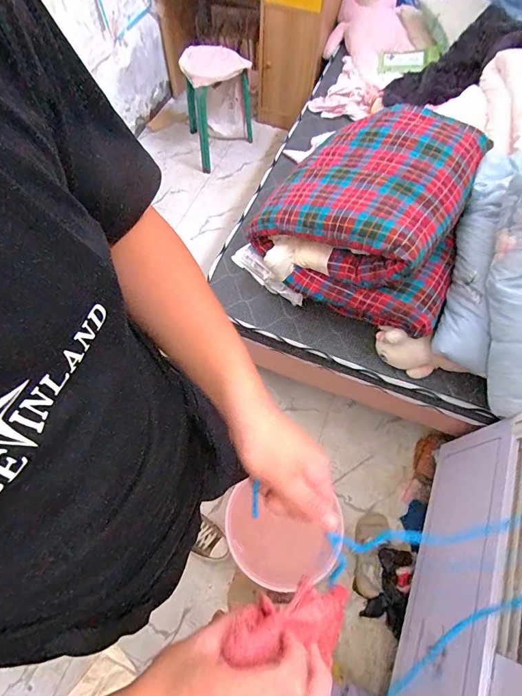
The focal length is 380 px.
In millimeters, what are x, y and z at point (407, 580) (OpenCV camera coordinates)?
(451, 717, 1185)

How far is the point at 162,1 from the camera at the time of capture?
66.81 inches

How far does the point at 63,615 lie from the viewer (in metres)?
0.342

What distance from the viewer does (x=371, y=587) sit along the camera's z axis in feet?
3.931

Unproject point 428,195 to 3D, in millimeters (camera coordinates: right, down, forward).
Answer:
(417, -379, 959)

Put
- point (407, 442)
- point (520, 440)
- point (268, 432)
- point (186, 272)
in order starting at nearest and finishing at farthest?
point (268, 432)
point (186, 272)
point (520, 440)
point (407, 442)

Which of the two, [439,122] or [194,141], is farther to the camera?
[194,141]

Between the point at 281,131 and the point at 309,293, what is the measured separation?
1405 millimetres

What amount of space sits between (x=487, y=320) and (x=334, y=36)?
1.525 meters

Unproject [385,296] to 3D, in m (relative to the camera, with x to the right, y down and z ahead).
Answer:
(0.327, -0.137, 1.011)

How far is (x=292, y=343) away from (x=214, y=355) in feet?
2.615

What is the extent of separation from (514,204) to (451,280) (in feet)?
0.721

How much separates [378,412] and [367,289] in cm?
61.9

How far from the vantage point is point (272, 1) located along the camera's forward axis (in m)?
1.625

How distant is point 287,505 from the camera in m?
0.338

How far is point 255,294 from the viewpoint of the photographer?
1.263m

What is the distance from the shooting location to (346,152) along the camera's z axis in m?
1.050

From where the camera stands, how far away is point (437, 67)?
154.2cm

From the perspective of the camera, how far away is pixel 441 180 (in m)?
0.973

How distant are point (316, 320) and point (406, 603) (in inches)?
35.27

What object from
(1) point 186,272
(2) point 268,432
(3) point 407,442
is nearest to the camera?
(2) point 268,432

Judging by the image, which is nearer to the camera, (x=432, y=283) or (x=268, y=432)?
(x=268, y=432)

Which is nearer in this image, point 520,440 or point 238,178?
point 520,440
